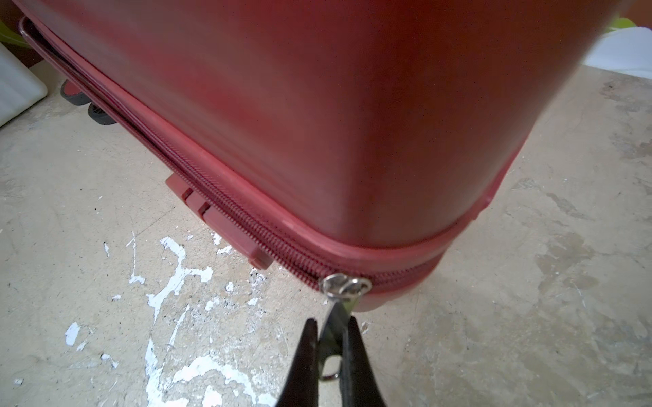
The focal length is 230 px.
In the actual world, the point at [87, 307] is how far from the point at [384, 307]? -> Roughly 10.7 inches in a straight line.
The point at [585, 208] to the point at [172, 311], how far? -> I get 16.3 inches.
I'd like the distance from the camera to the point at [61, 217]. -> The depth is 10.2 inches.
